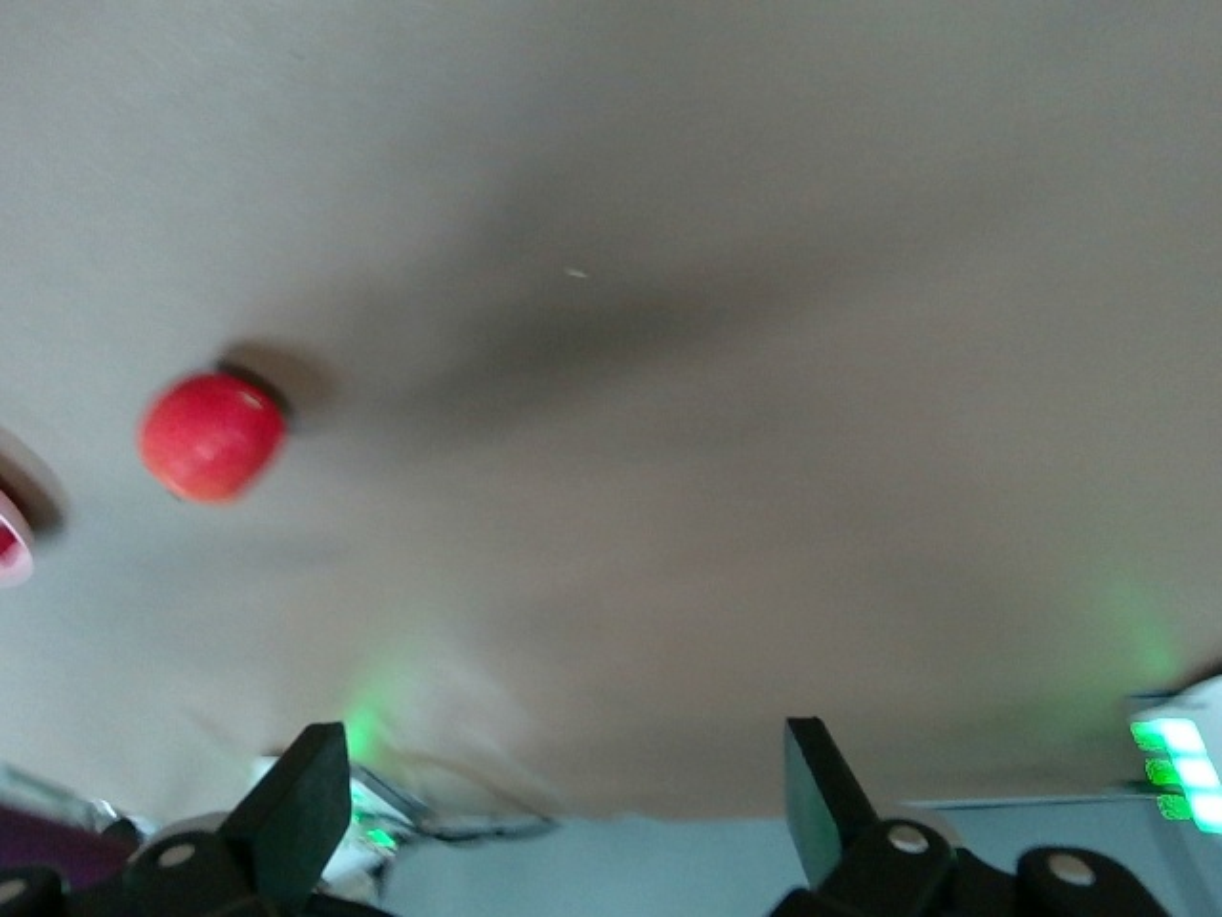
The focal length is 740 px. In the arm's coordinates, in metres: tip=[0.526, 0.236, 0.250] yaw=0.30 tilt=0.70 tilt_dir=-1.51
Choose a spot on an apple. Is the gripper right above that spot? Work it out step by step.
Apple: pixel (210, 436)
Going straight down, the gripper lands at: (689, 212)
Gap right in the picture ≈ -0.253 m
Gap up in the picture ≈ -0.124 m
Picture right, in the arm's axes = (cos(yaw), sin(yaw)) = (cos(0.30), sin(0.30)) = (0.955, 0.296)
Picture up, in the arm's axes = (-sin(yaw), cos(yaw)) = (-0.296, 0.955)
Move = gap right × picture right + gap up × picture up = -0.253 × (0.955, 0.296) + (-0.124) × (-0.296, 0.955) = (-0.205, -0.193) m
New position = tip + move = (0.526, 0.236) + (-0.205, -0.193) = (0.321, 0.043) m
Distance to move = √((-0.205)² + (-0.193)²) = 0.282 m
Lined up (within 0.02 m)? 0.282 ≥ 0.02, so no
